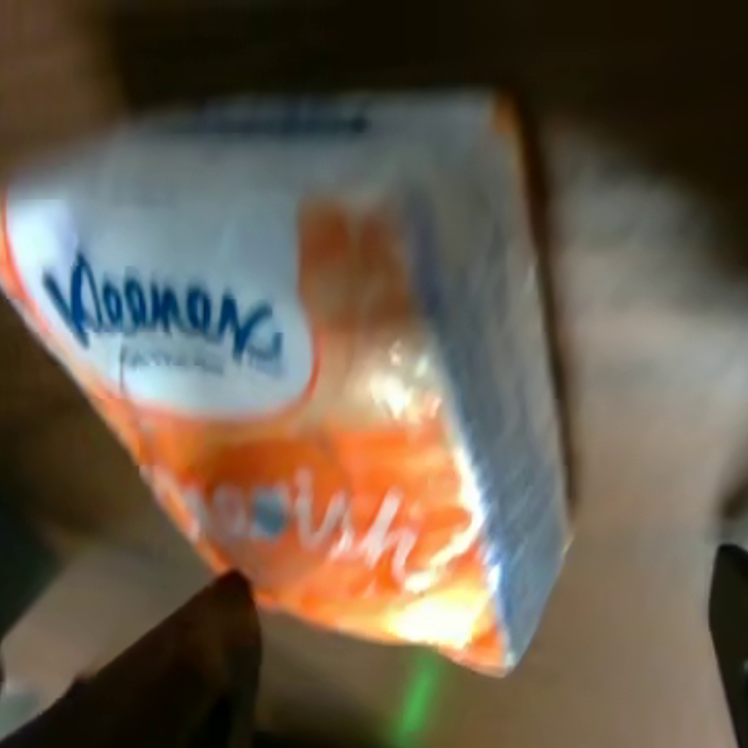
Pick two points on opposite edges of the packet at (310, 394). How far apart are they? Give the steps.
True size ≈ 5.4 cm
Edges: (108, 422), (547, 362)
Size in pixels = √((547 − 108)² + (422 − 362)²) = 443 px
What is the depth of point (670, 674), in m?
0.13
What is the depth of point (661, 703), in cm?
13.8
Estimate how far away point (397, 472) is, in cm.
6.9
